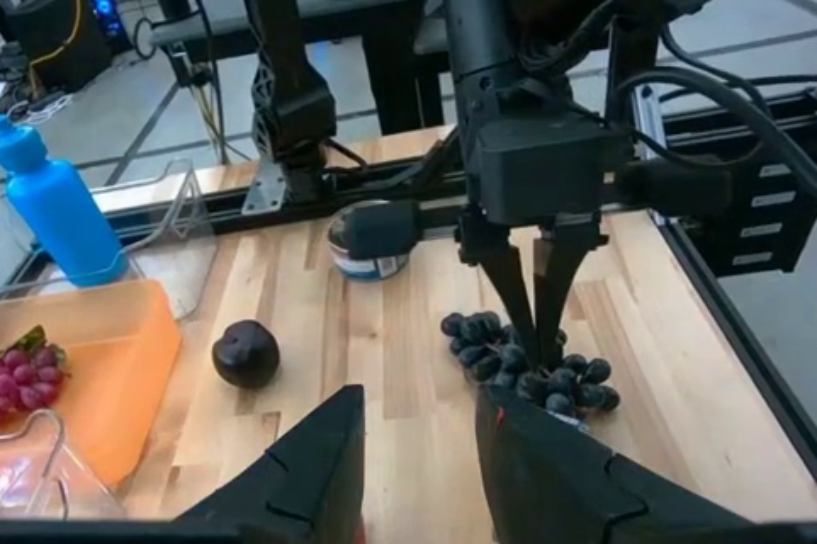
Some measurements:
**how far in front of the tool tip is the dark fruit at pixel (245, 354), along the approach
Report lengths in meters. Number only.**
0.325

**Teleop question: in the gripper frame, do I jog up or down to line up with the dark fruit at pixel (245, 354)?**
down

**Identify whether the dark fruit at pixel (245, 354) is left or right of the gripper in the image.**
left

